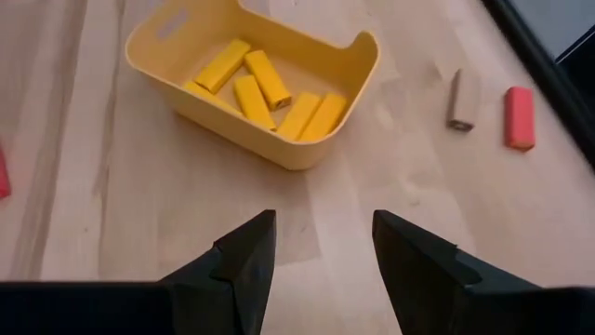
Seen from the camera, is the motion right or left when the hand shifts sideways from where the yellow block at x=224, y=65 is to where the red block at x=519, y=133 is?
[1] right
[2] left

1

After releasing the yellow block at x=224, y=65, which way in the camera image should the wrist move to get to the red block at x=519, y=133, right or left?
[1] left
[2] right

2

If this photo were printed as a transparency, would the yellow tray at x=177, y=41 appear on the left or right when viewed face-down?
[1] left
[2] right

2

